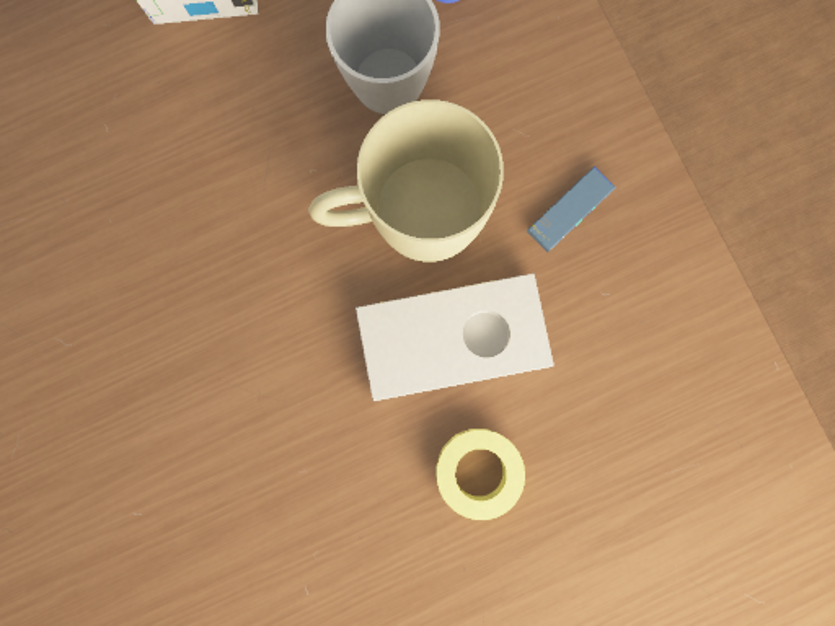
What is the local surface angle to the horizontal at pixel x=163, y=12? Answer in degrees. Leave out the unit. 90
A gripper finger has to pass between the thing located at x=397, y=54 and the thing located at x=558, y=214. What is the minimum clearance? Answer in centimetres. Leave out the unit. 11
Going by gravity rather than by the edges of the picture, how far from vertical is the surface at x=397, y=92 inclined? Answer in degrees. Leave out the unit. 6
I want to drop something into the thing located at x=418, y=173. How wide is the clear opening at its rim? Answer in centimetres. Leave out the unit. 8
